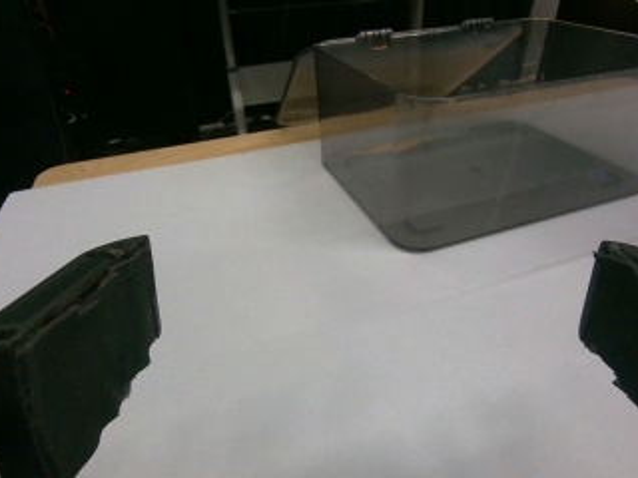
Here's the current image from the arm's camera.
Q1. Kindly provide the distance between pixel (140, 22) and pixel (541, 351). I need it in cm. Roughly is fine. Spell it out.
A1. One hundred sixty-four centimetres

Q2. Figure out whether pixel (393, 407) or pixel (26, 44) is nearer the camera.
A2. Pixel (393, 407)

Q3. Give me the depth of pixel (489, 118). I need it in cm. Roughly is fine. Spell it out.
A3. Twenty-three centimetres

Q4. how far away is pixel (78, 243) from the camera in this shot
I need it in cm. Roughly is fine. Spell it out.
A4. Thirty centimetres

Q5. Tell me the distance from the viewpoint to pixel (541, 351). I need it in cm. Roughly is fine. Spell it out.
A5. Twenty-one centimetres

Q6. Is pixel (613, 393) in excess of 10 centimetres from the lens?
A6. Yes

Q7. What's the camera's distance to pixel (140, 22) (cm)? Roughly is fine. Spell it out.
A7. One hundred forty-six centimetres

